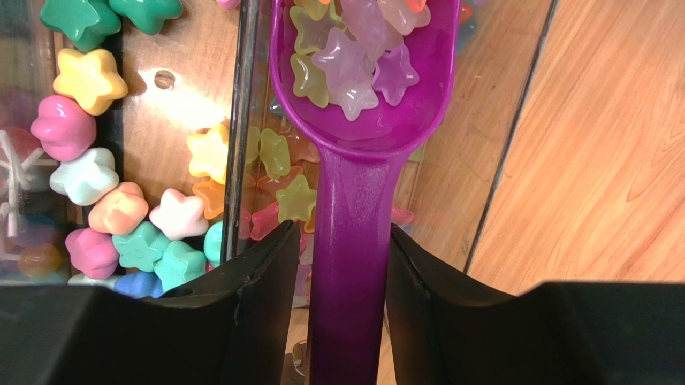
From the tips of the fingers, how far is it to the purple scoop?
A. 3.0 centimeters B. 6.1 centimeters C. 0.7 centimeters D. 1.5 centimeters
Answer:
B.
